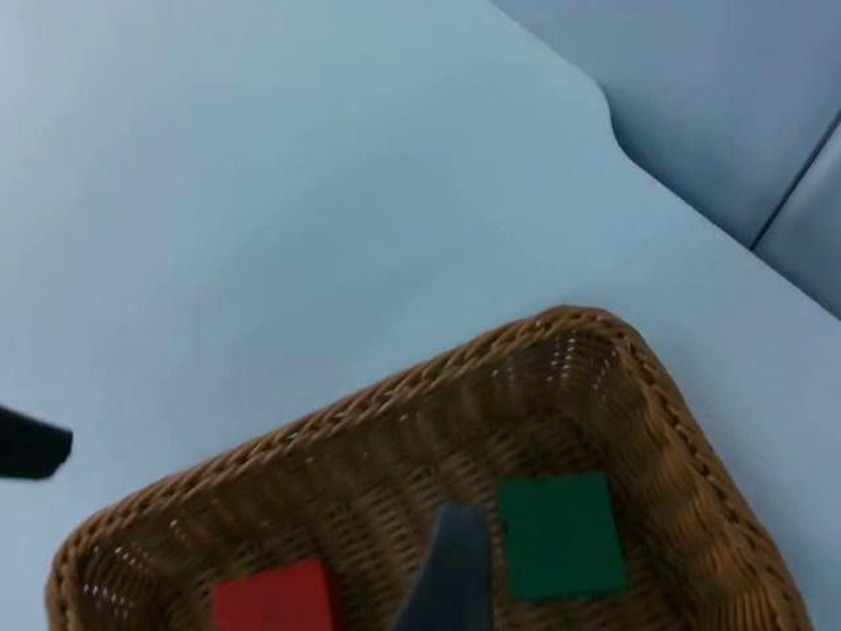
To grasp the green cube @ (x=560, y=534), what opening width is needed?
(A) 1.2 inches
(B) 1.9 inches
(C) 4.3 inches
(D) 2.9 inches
B

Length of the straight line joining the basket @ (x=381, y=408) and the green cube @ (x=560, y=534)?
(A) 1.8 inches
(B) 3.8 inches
B

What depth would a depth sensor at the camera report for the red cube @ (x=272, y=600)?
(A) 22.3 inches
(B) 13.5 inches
B

